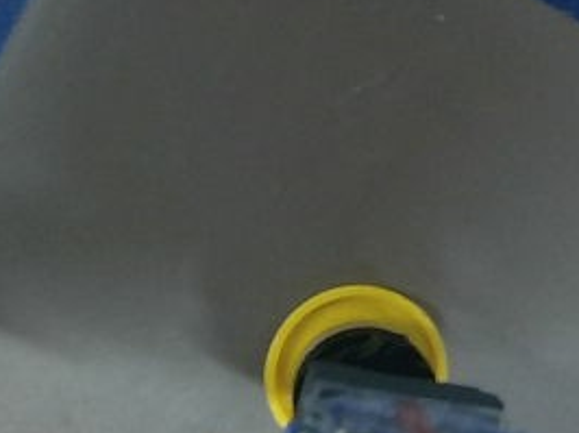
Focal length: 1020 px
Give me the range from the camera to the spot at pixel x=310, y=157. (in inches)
Looks like 8.2 inches.
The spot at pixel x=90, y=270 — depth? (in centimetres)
About 20.8 centimetres.
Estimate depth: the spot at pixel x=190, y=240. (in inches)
8.2 inches or so.
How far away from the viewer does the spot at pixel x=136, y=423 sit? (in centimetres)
Its depth is about 21.6 centimetres.
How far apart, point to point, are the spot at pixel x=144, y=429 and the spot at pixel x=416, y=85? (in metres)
It's about 0.092 metres.
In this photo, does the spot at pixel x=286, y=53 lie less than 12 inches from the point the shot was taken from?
Yep.
